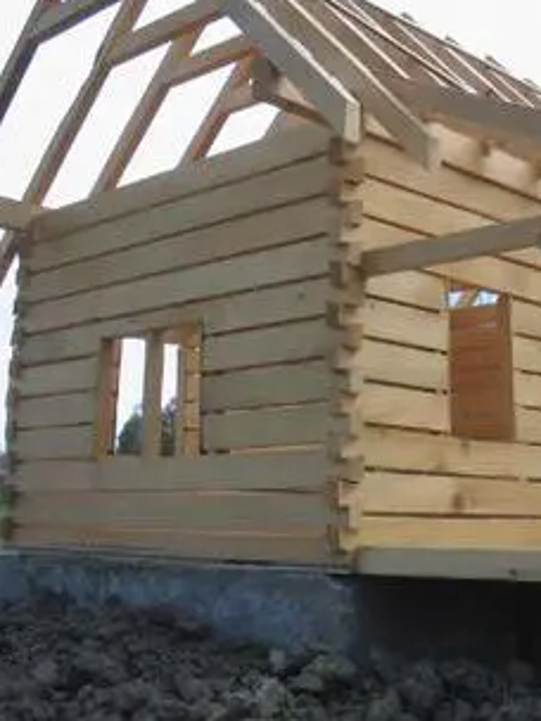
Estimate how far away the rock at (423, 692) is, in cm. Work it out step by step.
Opposite edges: (421, 663), (421, 720)
Real size ≈ 30.8 cm
Size in pixels = 720 - 663 = 57 px
Focal length ≈ 1230 px
Distance = focal length × real size / size in pixels = 1230 × 30.8 / 57 = 664.6 cm
